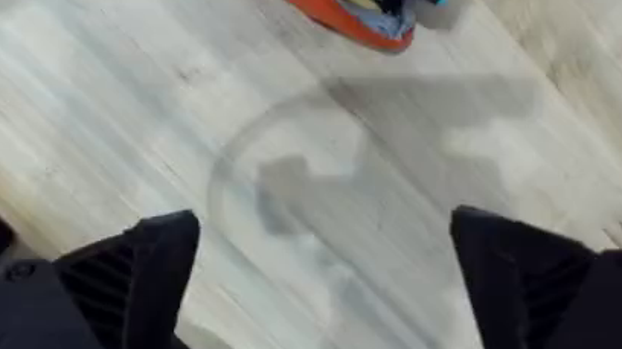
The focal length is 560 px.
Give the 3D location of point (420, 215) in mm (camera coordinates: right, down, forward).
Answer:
(92, 35, 468)

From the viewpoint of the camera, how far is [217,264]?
1.578 ft

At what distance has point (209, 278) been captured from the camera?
48.4 centimetres

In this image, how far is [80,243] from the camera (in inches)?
18.90

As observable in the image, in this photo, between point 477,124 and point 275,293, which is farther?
point 275,293

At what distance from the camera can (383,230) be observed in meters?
0.47

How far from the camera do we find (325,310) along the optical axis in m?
0.49

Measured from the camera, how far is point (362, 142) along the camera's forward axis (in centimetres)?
45.7

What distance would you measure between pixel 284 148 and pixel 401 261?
14.0cm

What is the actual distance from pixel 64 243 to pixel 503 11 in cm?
40.9

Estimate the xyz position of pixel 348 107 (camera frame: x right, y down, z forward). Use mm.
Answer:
(30, -54, 452)

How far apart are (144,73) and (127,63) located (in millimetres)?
15

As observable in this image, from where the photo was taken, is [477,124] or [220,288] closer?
[477,124]

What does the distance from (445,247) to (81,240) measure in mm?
311

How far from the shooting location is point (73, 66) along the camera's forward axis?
0.45m

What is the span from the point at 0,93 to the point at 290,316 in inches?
11.90

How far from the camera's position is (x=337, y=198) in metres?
0.47

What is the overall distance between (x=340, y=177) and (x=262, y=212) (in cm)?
7.2

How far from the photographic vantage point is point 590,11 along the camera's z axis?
43.3 centimetres

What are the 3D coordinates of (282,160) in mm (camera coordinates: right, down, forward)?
(-23, -11, 462)
